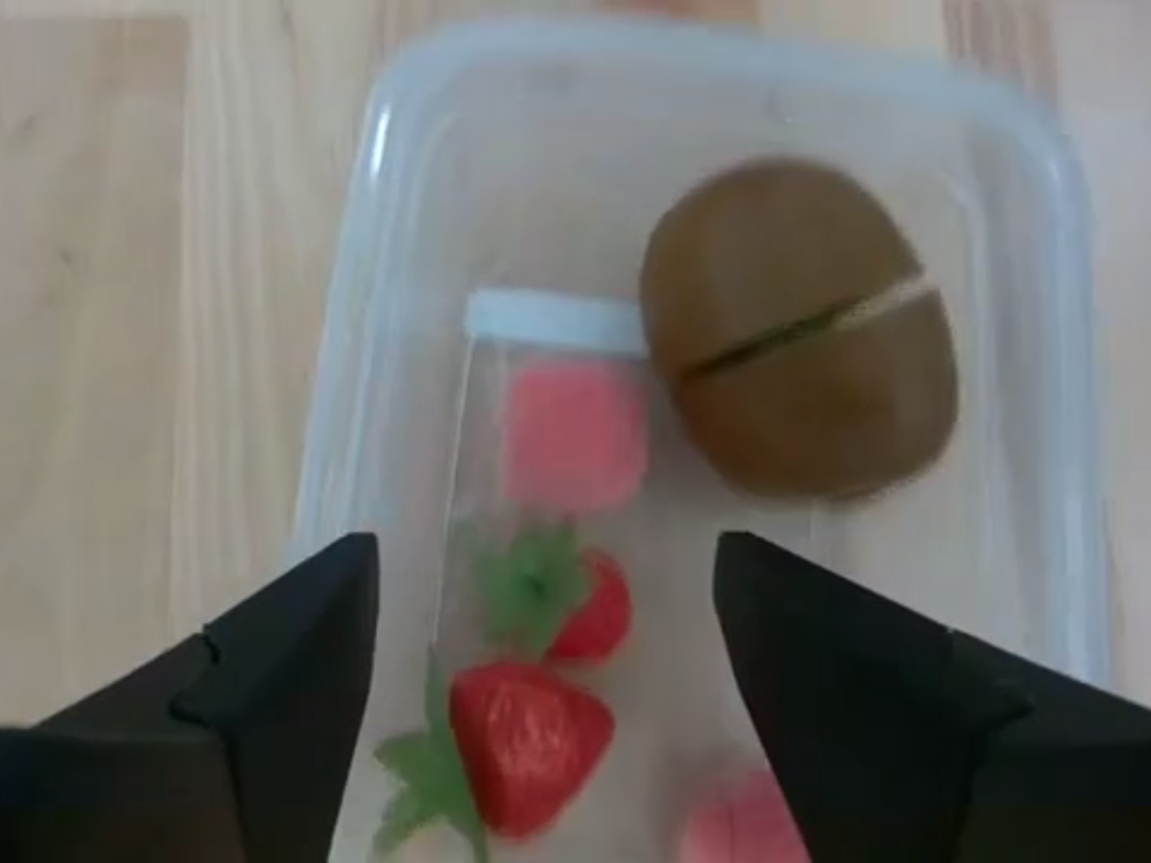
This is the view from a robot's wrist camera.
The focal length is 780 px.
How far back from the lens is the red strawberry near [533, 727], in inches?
5.6
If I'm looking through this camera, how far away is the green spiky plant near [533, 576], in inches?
6.2
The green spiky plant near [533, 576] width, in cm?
2.3
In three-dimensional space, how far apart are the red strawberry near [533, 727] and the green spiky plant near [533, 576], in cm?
2.9
